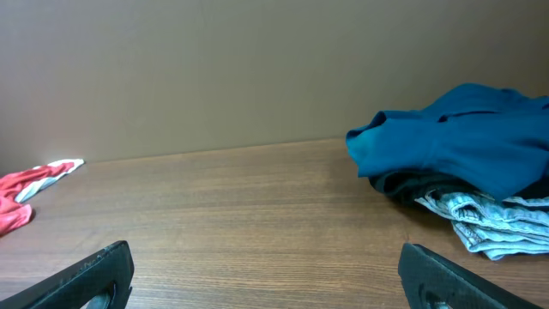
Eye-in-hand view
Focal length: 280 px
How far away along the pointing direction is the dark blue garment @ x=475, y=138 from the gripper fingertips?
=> Looks like 8.6 inches.
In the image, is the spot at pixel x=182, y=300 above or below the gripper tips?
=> In the image, the spot at pixel x=182, y=300 is below the gripper tips.
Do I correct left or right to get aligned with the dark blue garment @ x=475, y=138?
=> Right, that's it.
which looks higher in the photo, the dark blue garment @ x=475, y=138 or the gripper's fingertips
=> The dark blue garment @ x=475, y=138 is higher in the photo.
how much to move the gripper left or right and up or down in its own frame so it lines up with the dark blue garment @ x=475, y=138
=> You'd move 9.0 inches right and 1.6 inches down.
